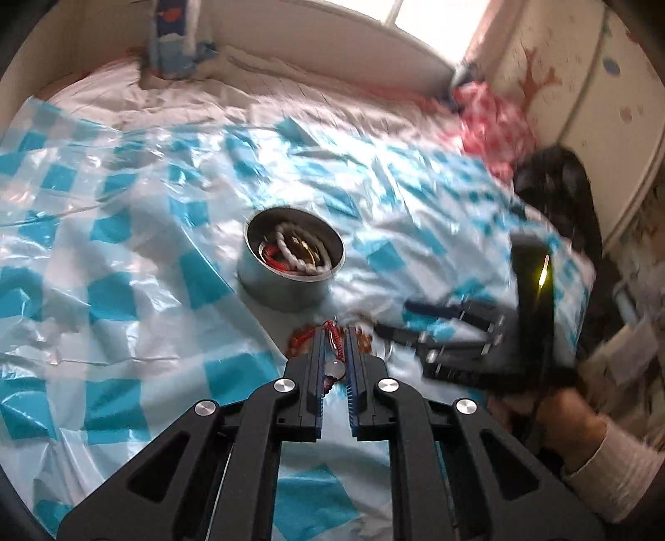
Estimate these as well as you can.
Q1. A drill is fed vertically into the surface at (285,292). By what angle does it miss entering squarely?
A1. 90°

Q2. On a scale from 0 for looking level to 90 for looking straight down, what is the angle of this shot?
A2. 44°

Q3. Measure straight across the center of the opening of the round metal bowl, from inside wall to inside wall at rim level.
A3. 9.3 cm

